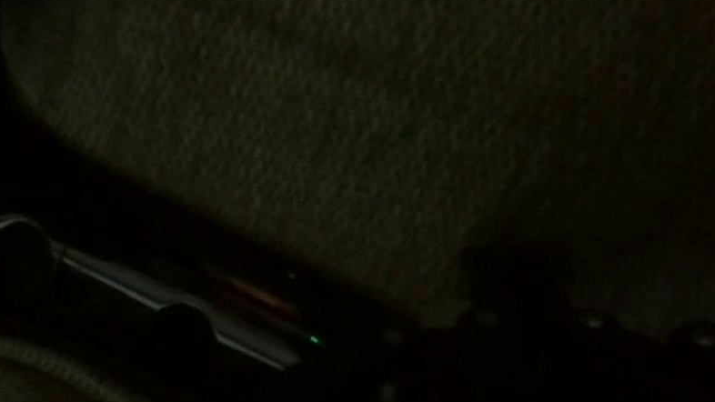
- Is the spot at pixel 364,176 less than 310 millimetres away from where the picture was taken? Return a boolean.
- True
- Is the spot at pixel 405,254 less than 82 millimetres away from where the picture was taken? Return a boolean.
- False
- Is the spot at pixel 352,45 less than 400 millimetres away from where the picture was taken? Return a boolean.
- True
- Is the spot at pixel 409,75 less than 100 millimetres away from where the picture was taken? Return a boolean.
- False
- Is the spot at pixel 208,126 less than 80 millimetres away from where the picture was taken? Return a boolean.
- False
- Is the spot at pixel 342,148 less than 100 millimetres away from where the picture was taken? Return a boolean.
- False
